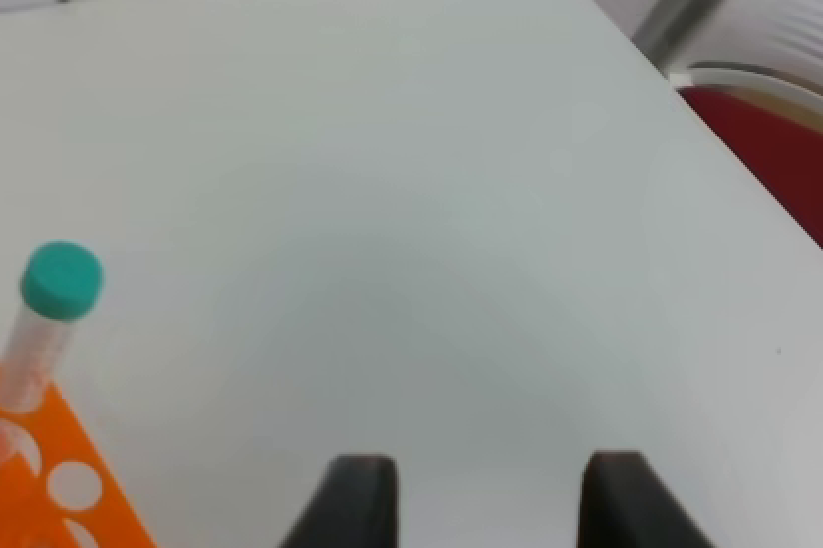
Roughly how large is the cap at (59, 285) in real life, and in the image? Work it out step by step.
Actual size ≈ 2.0 cm
Opposite edges: (44, 316), (79, 247)
Size in the image = √((79 - 44)² + (316 - 247)²) = 77 px
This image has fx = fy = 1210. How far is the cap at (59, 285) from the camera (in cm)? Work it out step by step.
Depth = focal length × actual size / size in the image = 1210 × 2.0 / 77 = 31.4 cm
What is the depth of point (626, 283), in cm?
63.2
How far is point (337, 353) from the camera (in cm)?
50.8
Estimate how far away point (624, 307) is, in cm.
61.9
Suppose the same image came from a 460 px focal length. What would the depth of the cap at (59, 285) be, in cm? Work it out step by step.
Depth = focal length × actual size / size in the image = 460 × 2.0 / 77 = 11.9 cm
